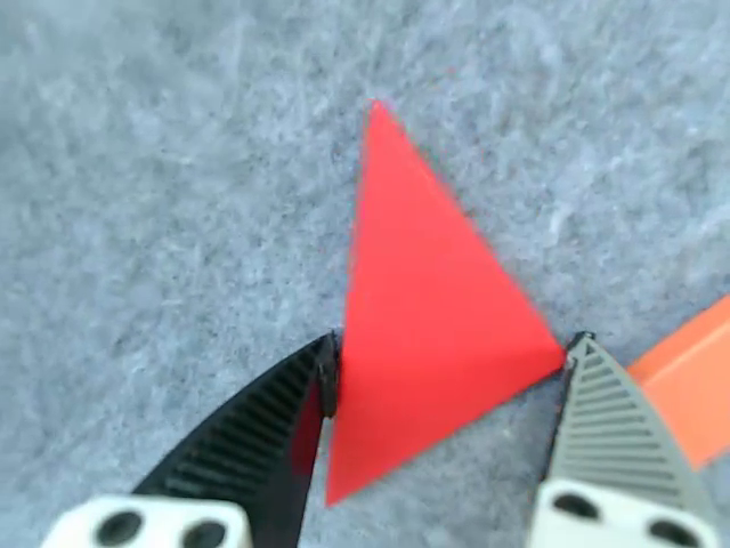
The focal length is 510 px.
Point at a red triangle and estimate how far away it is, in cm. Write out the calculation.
Position in the image: (445, 341)
Endpoints: (346, 302), (544, 324)
Span in pixels = sqrt((544 - 346)**2 + (324 - 302)**2) = 199 px
Physical span ~ 4.2 cm
Depth = focal length * physical span / span in pixels = 510 * 4.2 / 199 = 10.8 cm
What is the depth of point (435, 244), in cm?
10.3
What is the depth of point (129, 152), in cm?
10.5
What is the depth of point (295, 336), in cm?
11.8
